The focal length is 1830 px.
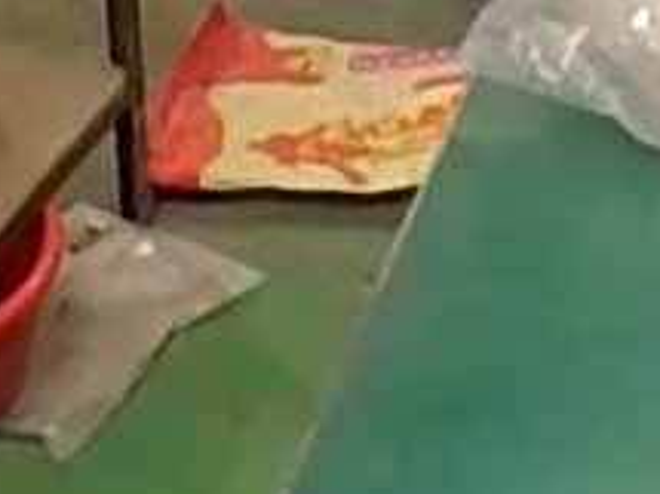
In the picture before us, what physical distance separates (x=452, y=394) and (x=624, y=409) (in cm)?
5.8

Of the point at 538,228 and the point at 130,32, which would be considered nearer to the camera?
the point at 538,228

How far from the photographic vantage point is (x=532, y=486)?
1.916ft

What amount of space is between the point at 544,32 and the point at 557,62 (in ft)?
0.049

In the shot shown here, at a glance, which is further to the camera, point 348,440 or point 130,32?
point 130,32

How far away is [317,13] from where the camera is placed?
239.8 cm

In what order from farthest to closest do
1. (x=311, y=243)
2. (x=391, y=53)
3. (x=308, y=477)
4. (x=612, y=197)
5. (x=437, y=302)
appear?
(x=391, y=53), (x=311, y=243), (x=612, y=197), (x=437, y=302), (x=308, y=477)

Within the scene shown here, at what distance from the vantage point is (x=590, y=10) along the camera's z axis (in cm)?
77.6

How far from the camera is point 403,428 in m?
0.612

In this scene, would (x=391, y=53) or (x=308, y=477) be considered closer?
(x=308, y=477)

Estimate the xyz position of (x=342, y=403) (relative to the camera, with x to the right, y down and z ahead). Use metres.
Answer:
(0.004, 0.053, 0.621)

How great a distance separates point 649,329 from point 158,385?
112.5 cm

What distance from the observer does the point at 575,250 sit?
0.697m

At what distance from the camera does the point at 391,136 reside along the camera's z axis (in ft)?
6.674

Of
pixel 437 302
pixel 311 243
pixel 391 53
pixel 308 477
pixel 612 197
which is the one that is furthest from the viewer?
pixel 391 53

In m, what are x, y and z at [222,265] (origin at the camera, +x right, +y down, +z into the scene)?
(-0.112, 0.019, 1.897)

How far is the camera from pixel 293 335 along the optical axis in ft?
5.691

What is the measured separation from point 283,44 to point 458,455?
1697mm

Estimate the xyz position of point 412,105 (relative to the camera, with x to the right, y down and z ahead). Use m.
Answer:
(0.092, -0.157, 2.061)

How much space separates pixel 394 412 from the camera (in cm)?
61.9

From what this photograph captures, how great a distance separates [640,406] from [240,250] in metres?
1.315

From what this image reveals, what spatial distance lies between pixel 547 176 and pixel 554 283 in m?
0.069

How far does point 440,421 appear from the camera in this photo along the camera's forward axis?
61.6cm
